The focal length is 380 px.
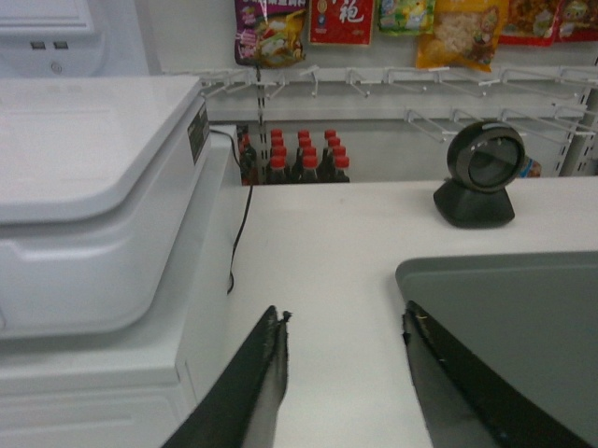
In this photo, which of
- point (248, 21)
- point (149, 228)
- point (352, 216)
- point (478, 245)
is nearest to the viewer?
point (149, 228)

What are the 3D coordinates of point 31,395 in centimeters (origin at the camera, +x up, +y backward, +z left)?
(-8.3, -19.0, 13.8)

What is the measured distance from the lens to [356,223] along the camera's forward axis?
1.730 feet

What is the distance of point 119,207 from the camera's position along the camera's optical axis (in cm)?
17.6

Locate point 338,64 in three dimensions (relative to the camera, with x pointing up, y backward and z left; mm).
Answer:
(426, -956, -85)

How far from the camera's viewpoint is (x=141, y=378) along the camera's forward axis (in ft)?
0.624

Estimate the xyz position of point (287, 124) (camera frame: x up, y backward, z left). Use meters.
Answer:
(0.295, -1.035, 0.050)

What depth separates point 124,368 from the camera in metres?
0.186

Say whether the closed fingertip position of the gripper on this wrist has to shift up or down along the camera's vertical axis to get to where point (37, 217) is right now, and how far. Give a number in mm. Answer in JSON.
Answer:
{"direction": "up", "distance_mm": 28}

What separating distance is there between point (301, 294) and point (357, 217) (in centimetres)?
18.3

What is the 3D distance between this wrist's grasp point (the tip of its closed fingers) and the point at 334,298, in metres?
0.300

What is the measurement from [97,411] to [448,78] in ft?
3.398

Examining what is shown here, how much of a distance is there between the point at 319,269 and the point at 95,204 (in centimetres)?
30.3

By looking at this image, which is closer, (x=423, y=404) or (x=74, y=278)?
(x=423, y=404)

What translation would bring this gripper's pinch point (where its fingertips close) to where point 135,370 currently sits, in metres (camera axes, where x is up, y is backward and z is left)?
(-0.046, -0.086, 0.093)

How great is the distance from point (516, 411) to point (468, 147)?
46.2 centimetres

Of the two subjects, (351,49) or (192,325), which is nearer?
(192,325)

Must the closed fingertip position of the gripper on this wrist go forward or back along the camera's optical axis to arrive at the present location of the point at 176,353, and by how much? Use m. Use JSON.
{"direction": "forward", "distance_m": 0.094}

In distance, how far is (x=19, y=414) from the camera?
19.6cm

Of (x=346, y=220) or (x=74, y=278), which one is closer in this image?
(x=74, y=278)

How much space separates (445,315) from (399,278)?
0.188 ft

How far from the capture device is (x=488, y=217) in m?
0.507

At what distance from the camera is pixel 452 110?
40.21 inches

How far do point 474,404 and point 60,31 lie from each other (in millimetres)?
531

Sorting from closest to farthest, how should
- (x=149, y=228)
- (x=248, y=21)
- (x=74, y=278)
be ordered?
(x=74, y=278) < (x=149, y=228) < (x=248, y=21)

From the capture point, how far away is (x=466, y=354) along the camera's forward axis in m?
0.077

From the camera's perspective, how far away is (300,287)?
409 millimetres
